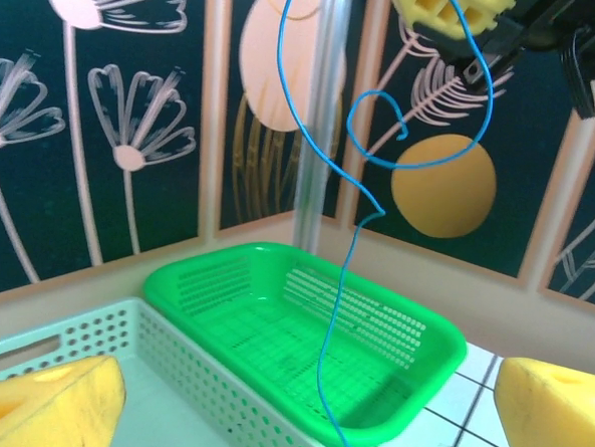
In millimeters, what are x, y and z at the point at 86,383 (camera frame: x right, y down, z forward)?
(-43, 33, 81)

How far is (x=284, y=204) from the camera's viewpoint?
2.613 feet

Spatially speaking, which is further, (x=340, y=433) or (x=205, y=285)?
(x=205, y=285)

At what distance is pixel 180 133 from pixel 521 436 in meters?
0.54

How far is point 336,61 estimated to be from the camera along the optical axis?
74.1 cm

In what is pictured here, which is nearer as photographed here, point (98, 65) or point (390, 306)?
point (98, 65)

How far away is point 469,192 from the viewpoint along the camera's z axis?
0.65m

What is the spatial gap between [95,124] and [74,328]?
23.4 cm

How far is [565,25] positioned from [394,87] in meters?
0.50

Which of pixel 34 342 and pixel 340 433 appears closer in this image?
pixel 340 433

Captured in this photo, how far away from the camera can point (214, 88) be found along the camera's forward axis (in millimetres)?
579

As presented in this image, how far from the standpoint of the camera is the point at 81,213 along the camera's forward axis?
47.4 centimetres

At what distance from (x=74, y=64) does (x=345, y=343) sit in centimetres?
48.9

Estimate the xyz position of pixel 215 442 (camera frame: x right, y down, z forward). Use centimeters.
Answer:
(-8.5, 22.6, 40.4)

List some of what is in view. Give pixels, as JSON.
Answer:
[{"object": "blue cable", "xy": [334, 310]}]

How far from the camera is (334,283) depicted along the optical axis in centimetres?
60.5

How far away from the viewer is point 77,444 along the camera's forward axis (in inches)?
3.09

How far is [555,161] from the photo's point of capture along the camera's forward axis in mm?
571
